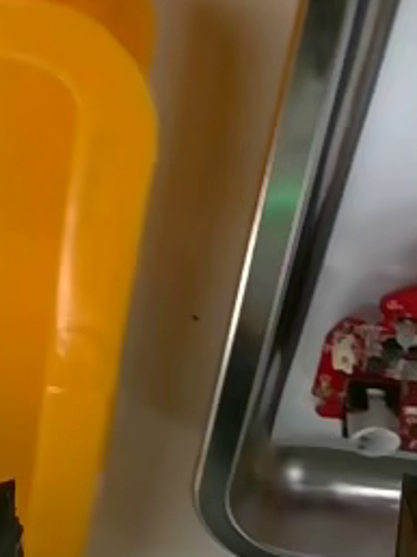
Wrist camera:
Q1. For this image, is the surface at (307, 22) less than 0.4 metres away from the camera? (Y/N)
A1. Y

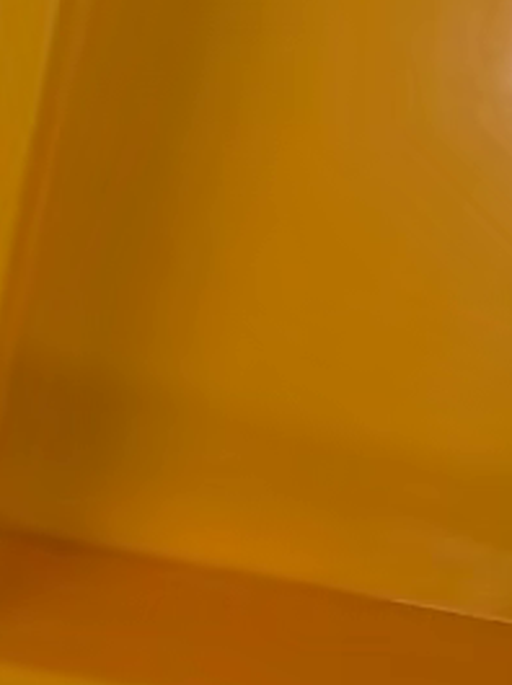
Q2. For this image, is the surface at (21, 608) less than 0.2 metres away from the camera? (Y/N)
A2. N

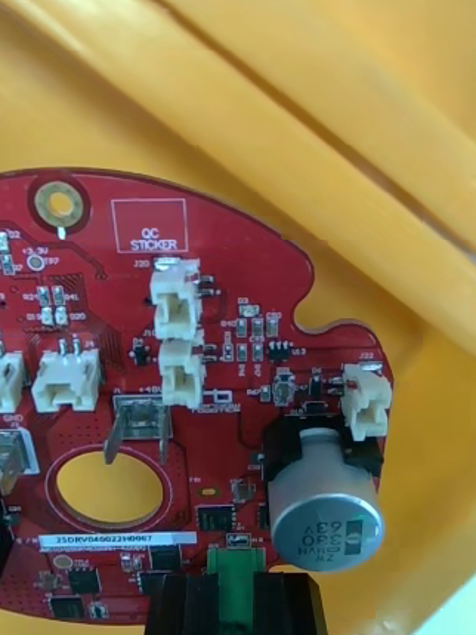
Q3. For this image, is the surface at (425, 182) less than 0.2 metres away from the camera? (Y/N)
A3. Y

